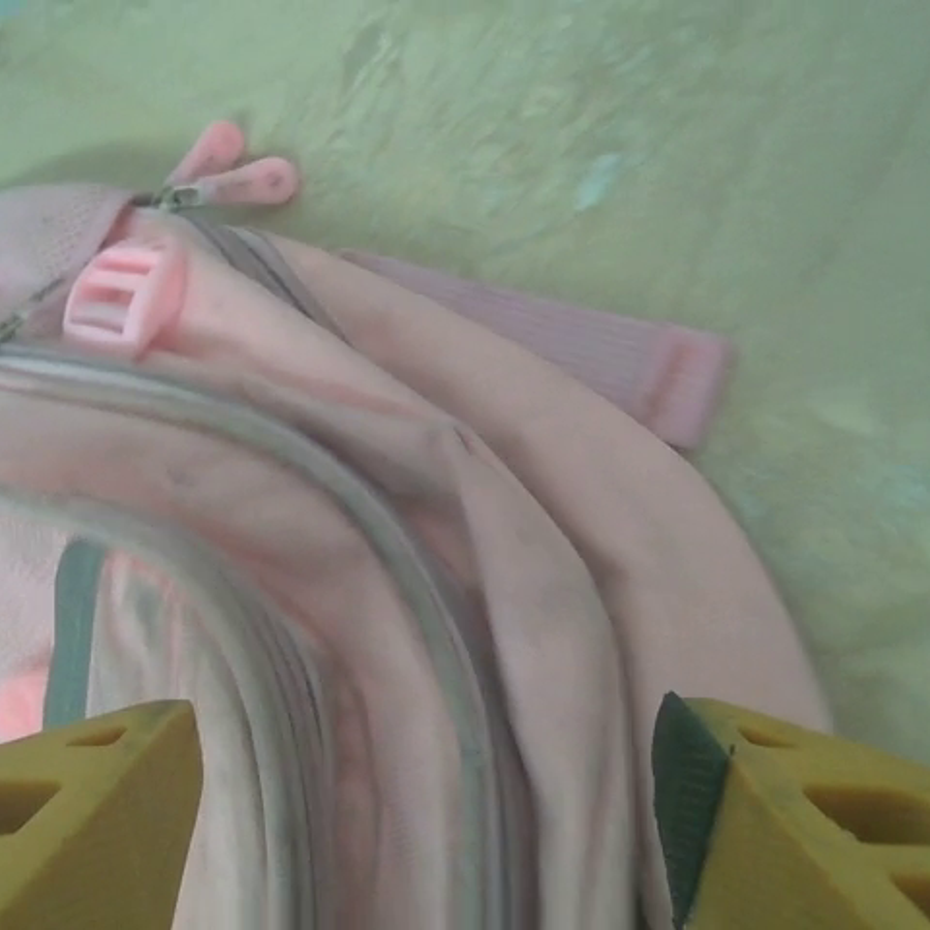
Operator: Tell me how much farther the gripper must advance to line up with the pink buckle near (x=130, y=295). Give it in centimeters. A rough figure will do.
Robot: The pink buckle near (x=130, y=295) is 12 cm ahead.
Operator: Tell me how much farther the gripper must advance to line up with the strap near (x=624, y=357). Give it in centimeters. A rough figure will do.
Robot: The strap near (x=624, y=357) is 10 cm ahead.
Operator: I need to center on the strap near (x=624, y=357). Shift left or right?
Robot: Should be right.
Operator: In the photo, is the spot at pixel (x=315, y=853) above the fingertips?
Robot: No.
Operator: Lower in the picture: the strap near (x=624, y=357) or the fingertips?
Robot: The fingertips are lower in the picture.
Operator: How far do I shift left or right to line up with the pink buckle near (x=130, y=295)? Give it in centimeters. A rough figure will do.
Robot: 8 cm left, roughly.
